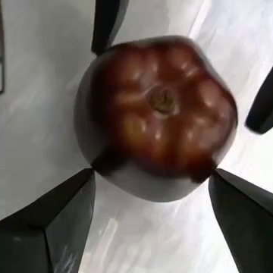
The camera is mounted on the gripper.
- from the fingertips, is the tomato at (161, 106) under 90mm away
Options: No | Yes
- Yes
